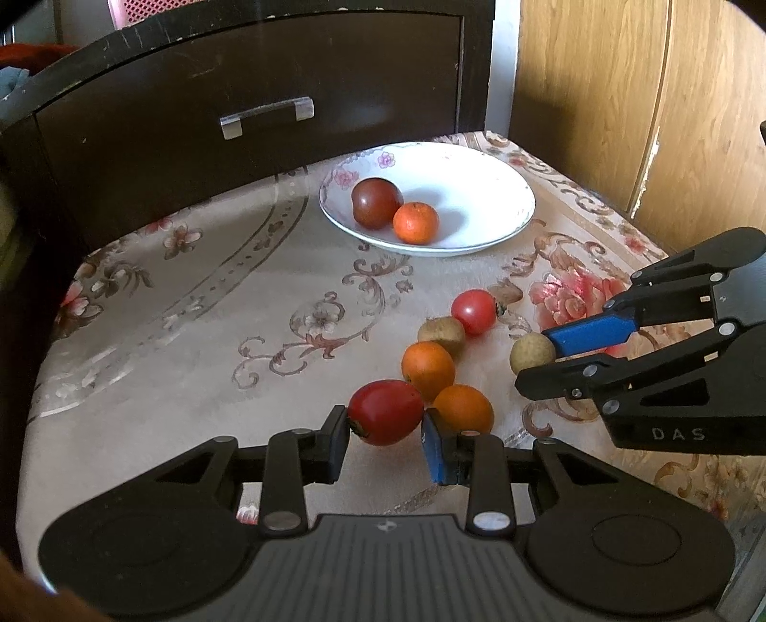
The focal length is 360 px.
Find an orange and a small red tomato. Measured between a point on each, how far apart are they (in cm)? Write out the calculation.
Orange: pixel (426, 363), depth ≈ 18.5 cm
Small red tomato: pixel (474, 307), depth ≈ 21.4 cm
Gap in the image plane ≈ 4.6 cm
Depth gap = 21.4 - 18.5 = 2.9 cm
Total distance = √(gap in the image plane² + depth gap²) = √(4.6² + 2.9²) = 5.4 cm
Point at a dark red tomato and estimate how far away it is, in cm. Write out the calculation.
Location: (387, 409)
Edge pixels: (352, 428), (420, 394)
Size in the image = √((420 - 352)² + (428 - 394)²) = 76 px
Physical size ≈ 3.3 cm
Depth = focal length × physical size / size in the image = 360 × 3.3 / 76 = 15.6 cm
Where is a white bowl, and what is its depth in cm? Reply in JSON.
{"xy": [482, 202], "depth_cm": 30.7}
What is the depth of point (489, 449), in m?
0.095
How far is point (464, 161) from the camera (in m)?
0.329
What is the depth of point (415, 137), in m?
0.379
